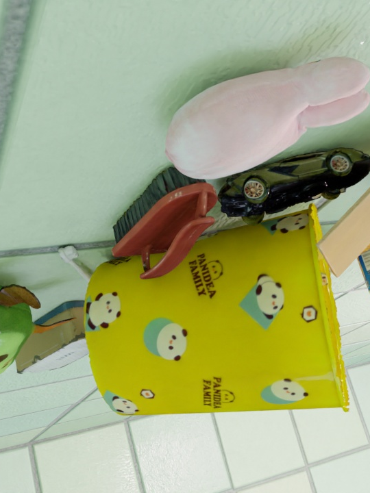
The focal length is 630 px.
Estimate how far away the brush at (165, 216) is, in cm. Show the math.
Opposite edges: (213, 188), (140, 277)
Real size across the line of sight ≈ 11.0 cm
Size in pixels = √((213 - 140)² + (277 - 188)²) = 115 px
Distance from the camera = focal length × real size / size in pixels = 630 × 11.0 / 115 = 60.3 cm
